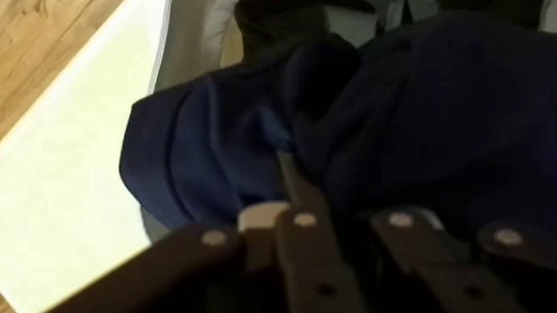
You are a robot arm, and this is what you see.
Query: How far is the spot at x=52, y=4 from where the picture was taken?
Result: 142.5 cm
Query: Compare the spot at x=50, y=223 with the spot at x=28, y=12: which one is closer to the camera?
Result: The spot at x=50, y=223
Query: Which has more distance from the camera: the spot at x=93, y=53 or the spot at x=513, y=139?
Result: The spot at x=93, y=53
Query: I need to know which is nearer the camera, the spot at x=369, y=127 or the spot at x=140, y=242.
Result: The spot at x=369, y=127
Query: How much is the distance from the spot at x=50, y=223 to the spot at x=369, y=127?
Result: 95.6 cm
